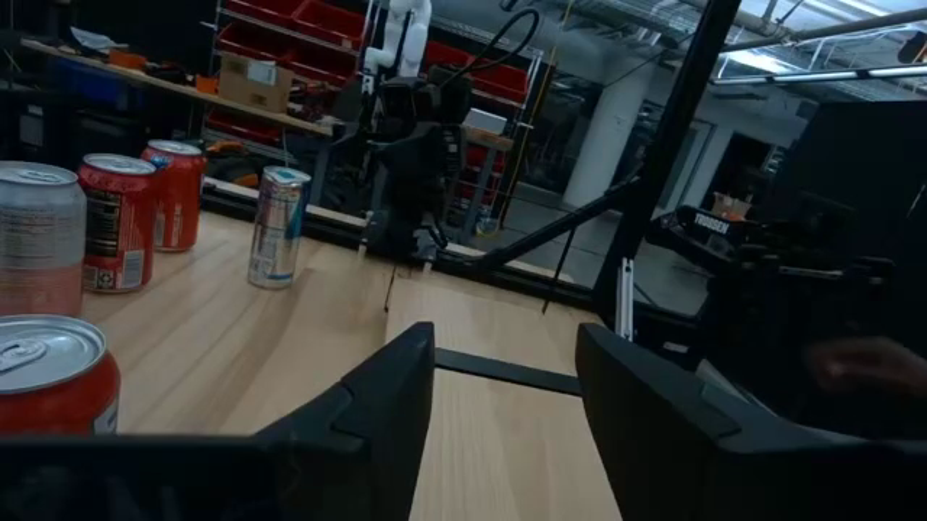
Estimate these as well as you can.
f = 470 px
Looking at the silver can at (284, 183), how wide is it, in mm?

50 millimeters

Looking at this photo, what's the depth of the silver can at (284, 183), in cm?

51.5 centimeters

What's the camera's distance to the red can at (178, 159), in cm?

52.9 centimeters

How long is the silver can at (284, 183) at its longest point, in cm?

14.2 centimeters

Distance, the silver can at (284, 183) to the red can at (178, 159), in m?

0.131 meters

